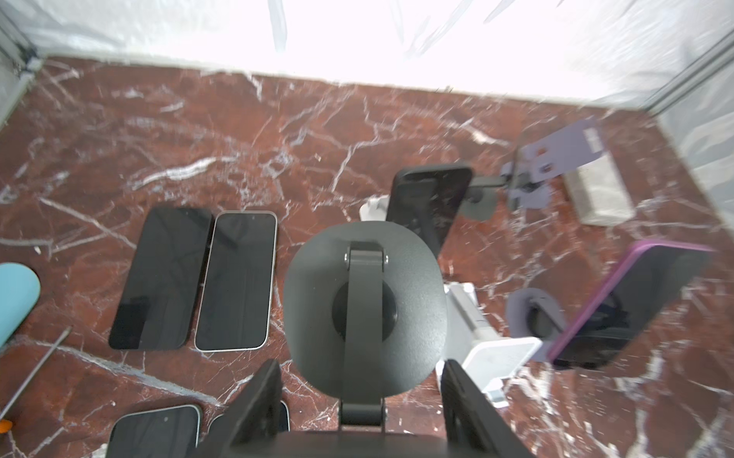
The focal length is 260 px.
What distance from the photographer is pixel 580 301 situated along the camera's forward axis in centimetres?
35.8

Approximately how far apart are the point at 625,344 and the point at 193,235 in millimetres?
469

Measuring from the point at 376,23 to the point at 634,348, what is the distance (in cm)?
57.0

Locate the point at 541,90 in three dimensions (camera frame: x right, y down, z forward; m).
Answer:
(0.367, -0.273, 0.550)

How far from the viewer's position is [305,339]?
0.126 m

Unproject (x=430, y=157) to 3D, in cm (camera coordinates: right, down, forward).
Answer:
(10.0, -10.8, 41.6)

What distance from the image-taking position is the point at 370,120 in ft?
1.394

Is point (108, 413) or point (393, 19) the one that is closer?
point (108, 413)

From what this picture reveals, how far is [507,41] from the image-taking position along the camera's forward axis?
45.9 centimetres

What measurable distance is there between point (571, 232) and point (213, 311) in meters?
0.499

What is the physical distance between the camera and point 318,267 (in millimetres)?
133

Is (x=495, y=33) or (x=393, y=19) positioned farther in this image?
(x=495, y=33)

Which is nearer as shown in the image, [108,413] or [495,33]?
[108,413]

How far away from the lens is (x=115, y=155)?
1.080ft

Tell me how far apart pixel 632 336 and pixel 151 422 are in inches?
17.81

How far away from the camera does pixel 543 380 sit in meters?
0.308

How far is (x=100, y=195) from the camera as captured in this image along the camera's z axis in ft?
1.005
